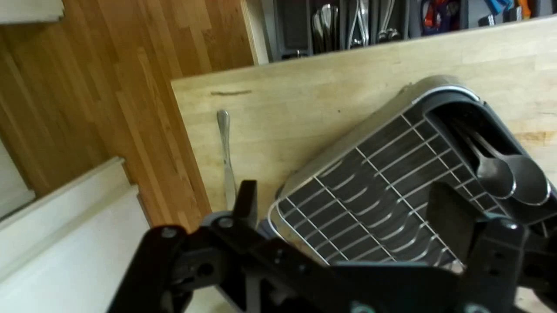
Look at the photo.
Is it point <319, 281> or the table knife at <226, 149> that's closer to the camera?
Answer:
point <319, 281>
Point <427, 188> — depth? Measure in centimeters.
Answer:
about 52.0 cm
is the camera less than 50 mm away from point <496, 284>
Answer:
no
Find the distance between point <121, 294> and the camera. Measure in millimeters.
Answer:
about 82 mm
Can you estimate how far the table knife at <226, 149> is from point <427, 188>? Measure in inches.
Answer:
about 15.1 in
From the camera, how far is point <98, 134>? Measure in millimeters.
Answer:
about 2127 mm
